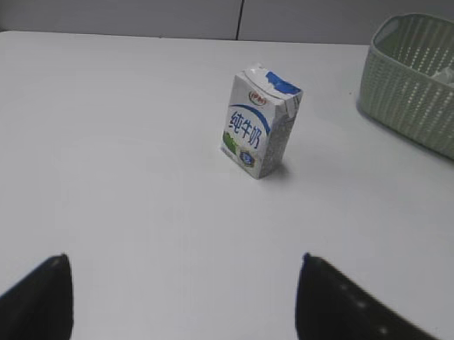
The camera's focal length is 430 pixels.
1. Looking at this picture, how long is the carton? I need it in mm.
112 mm.
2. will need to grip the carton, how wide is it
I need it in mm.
70 mm.
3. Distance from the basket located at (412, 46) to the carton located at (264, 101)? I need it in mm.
303 mm.
